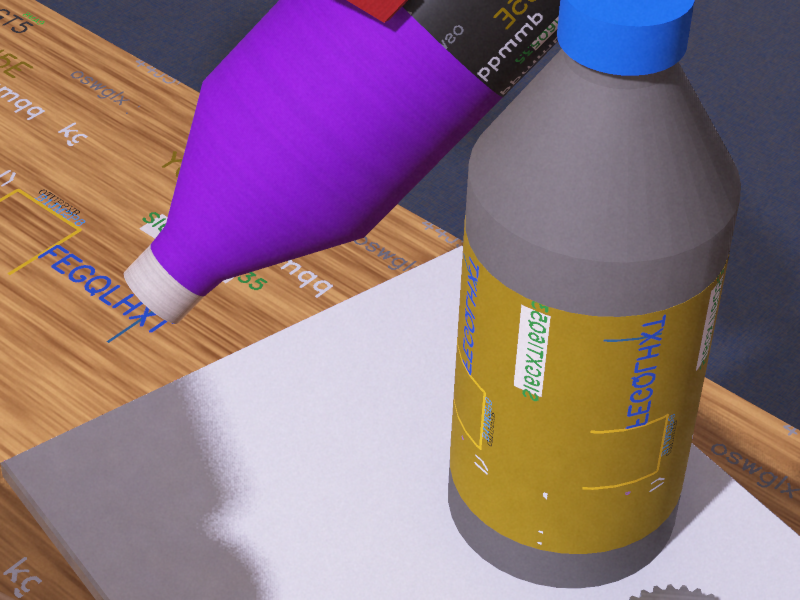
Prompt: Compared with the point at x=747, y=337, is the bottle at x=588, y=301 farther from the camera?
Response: No

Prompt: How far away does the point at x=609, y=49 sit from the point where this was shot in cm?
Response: 38.1

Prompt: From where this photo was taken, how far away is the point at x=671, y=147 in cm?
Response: 39.5

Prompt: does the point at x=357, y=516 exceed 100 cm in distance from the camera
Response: No

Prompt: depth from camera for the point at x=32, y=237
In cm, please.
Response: 101.3

